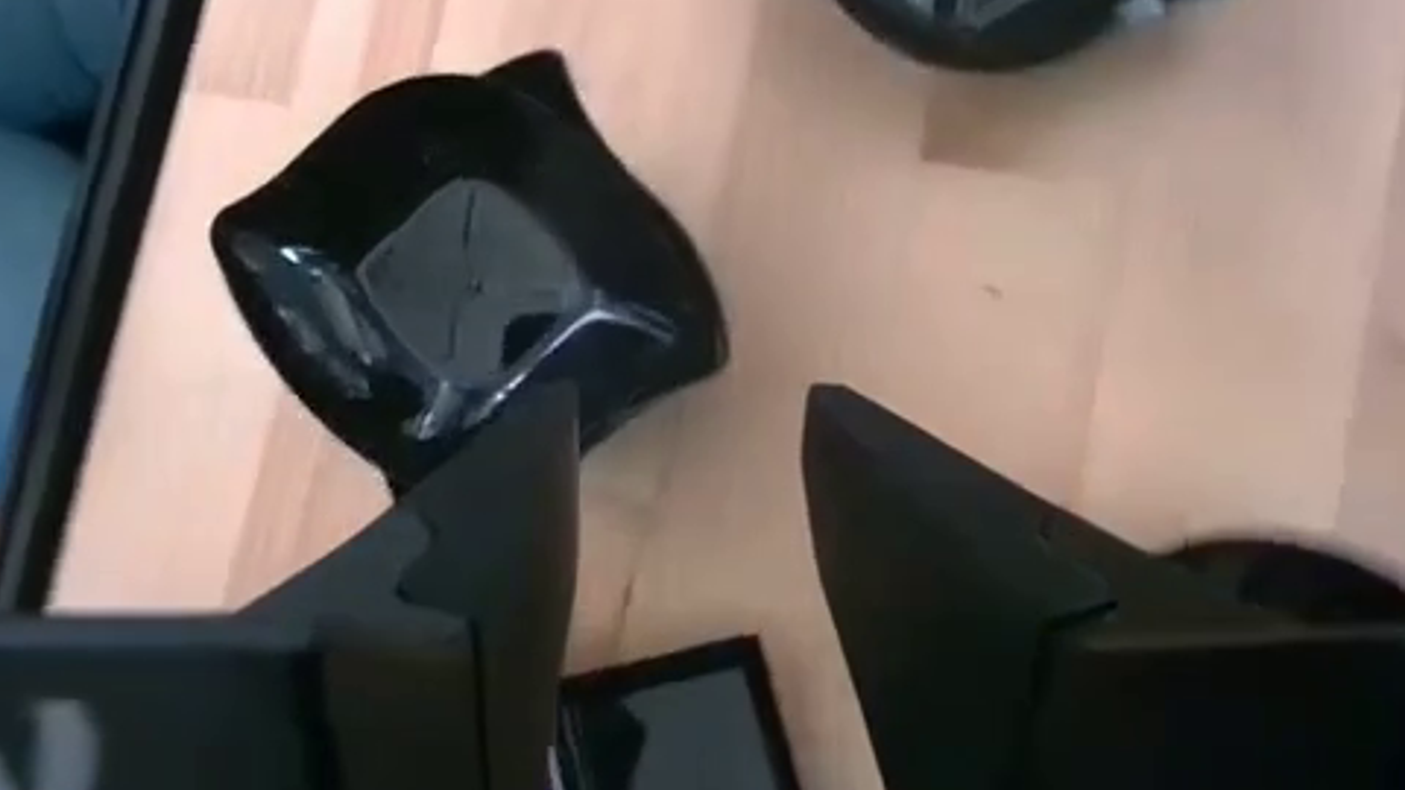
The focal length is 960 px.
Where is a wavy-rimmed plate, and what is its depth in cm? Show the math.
Pixel: (472, 305)
Opposite edges: (296, 396), (630, 174)
Apparent size = √((630 − 296)² + (396 − 174)²) = 401 px
Actual size ≈ 9.2 cm
Distance = focal length × actual size / apparent size = 960 × 9.2 / 401 = 22.0 cm
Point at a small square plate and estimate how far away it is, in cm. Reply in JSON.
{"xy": [662, 744], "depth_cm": 22.5}
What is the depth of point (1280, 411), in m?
0.197
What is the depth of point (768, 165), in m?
0.241
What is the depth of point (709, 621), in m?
0.237
